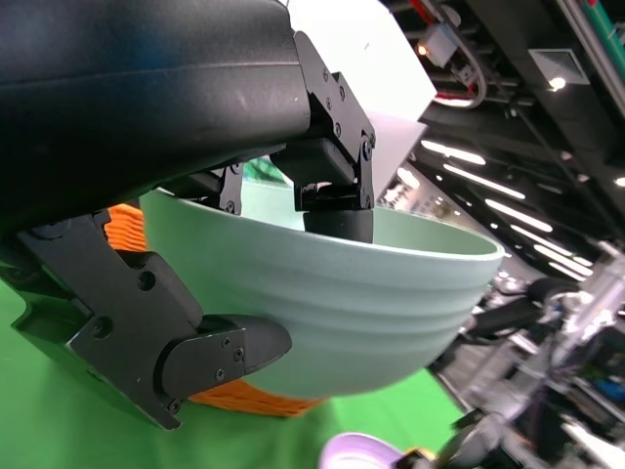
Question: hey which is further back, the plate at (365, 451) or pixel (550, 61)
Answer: The farther one is pixel (550, 61).

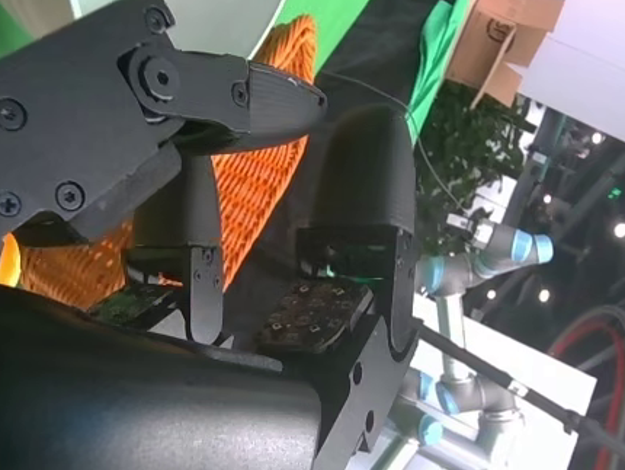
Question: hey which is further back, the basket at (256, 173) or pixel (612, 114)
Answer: The farther one is pixel (612, 114).

